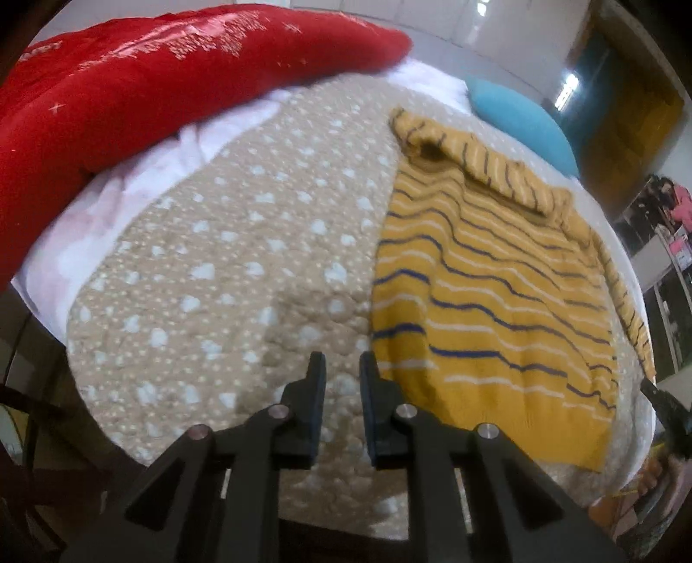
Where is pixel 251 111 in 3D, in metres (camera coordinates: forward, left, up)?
(0.324, 0.139, 0.274)

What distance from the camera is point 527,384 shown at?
16.7 cm

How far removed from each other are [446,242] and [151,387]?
25.0 centimetres

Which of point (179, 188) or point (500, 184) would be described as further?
point (500, 184)

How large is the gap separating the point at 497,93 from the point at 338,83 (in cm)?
52.5

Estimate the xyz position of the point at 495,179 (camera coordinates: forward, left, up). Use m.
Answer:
(0.302, -0.212, 0.152)

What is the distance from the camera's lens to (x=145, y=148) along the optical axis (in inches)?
9.24

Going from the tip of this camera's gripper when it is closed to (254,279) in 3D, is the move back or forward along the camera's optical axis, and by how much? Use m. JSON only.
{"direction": "forward", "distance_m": 0.045}

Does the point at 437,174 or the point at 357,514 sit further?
the point at 437,174

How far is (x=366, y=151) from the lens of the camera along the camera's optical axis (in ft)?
1.000

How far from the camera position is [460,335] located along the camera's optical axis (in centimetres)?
17.7

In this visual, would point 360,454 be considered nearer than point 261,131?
Yes

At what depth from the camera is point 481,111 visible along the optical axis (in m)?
0.577

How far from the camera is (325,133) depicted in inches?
12.02

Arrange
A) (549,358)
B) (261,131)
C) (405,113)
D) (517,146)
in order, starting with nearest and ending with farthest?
(549,358), (261,131), (405,113), (517,146)

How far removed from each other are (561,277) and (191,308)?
15.28 inches

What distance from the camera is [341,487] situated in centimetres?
12.6

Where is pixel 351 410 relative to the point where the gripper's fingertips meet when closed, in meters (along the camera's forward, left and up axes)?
(0.015, -0.006, -0.036)

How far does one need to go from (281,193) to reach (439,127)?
0.347 m

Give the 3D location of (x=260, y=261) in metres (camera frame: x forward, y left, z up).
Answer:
(0.185, 0.060, 0.021)

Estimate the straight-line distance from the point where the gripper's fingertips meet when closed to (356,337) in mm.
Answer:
43

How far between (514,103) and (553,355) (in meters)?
0.789

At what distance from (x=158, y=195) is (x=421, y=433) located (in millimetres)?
290

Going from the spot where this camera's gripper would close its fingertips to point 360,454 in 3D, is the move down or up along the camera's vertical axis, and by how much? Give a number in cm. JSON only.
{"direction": "down", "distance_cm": 6.2}

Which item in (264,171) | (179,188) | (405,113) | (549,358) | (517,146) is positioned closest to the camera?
(549,358)

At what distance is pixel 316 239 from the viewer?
0.211 metres

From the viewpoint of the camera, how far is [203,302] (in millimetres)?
155
